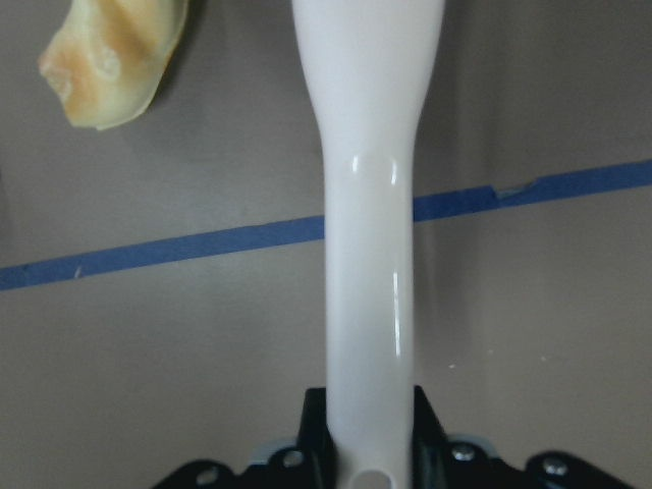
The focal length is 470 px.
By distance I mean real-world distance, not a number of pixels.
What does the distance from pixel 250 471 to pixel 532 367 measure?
0.141 meters

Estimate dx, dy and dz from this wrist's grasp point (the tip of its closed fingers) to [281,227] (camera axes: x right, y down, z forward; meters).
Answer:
(-0.030, -0.065, 0.027)

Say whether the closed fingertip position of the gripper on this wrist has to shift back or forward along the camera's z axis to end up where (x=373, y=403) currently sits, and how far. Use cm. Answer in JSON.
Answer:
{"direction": "back", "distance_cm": 3.9}

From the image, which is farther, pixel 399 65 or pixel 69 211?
pixel 69 211

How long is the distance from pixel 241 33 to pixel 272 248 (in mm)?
80

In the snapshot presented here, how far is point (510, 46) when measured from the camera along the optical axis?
0.534ft

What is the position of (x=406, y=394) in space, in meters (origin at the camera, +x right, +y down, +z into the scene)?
(0.021, 0.039, 0.123)

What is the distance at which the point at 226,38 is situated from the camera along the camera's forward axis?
16.5 cm

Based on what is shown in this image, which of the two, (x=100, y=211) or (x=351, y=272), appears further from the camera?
(x=100, y=211)

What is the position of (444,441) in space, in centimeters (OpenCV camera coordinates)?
(3.0, 5.0, 12.0)

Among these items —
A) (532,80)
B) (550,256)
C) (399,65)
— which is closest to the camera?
(399,65)

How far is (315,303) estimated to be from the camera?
198 mm

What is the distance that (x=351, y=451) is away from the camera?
122 millimetres

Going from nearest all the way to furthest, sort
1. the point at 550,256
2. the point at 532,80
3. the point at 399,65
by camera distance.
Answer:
the point at 399,65, the point at 532,80, the point at 550,256

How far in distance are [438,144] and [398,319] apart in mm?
81

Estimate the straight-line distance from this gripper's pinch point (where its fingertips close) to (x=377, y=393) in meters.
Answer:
0.044

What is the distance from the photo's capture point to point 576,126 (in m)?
0.171

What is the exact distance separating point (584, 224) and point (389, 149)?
0.106 m

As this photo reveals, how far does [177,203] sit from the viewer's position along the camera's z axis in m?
0.186

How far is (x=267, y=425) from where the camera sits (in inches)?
8.67

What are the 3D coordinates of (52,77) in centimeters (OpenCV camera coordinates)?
(-9.1, -5.6, 15.6)

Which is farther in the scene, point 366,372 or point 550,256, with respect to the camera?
point 550,256

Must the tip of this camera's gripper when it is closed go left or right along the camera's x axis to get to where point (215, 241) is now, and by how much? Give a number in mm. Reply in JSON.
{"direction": "left", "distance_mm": 57}

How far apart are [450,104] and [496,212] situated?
4.5 cm

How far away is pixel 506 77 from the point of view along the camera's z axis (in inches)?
6.54

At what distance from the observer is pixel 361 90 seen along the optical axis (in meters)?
0.119

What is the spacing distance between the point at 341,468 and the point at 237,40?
14.1 centimetres
